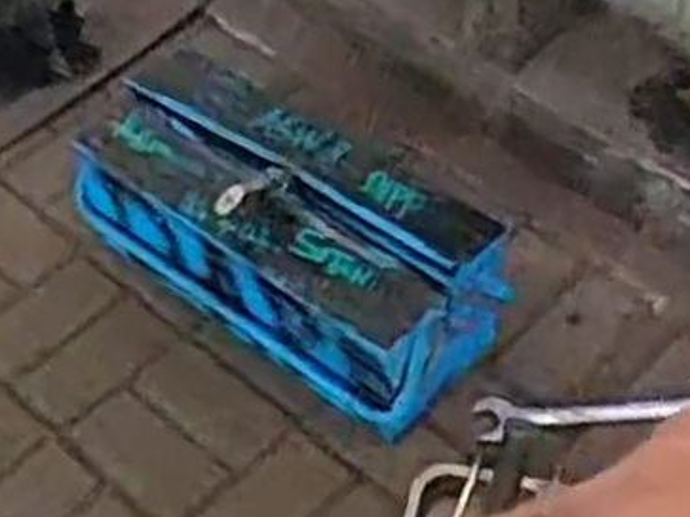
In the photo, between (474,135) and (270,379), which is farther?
(474,135)

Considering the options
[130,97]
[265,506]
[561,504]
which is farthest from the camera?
[130,97]

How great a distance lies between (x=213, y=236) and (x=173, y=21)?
55.9 cm

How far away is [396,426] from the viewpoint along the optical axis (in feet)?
5.046

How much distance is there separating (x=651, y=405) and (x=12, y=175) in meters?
0.990

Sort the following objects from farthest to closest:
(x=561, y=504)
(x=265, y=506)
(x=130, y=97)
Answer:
(x=130, y=97), (x=265, y=506), (x=561, y=504)

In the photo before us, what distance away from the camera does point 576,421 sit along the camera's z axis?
158.1cm

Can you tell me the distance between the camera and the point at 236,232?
1.547 metres

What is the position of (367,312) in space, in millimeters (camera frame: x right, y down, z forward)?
(26, 62, 1503)

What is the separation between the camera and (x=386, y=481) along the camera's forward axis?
1.565m

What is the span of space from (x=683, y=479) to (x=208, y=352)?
1.455m

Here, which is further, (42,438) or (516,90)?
(516,90)

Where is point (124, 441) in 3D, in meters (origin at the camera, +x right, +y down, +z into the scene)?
(-0.272, 0.226, 1.619)

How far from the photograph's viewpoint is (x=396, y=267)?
4.990 ft

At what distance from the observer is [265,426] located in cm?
160.9

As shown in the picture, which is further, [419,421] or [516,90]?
[516,90]

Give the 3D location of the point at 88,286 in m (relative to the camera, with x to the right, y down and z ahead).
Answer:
(-0.344, 0.037, 1.774)

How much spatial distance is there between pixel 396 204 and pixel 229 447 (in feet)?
1.173

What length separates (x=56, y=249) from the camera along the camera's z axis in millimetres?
1828

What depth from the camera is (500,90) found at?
71.98 inches

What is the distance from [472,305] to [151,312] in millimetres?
452

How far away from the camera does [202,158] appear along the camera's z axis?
1647mm

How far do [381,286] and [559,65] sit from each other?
1.547 ft
